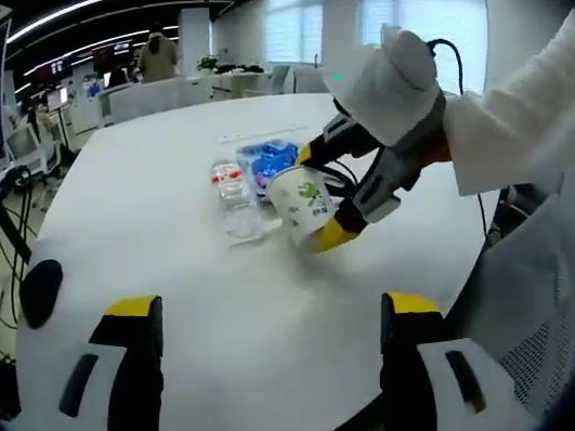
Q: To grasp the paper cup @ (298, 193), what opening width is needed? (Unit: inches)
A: approx. 2.1 in
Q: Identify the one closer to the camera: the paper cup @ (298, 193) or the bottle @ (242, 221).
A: the paper cup
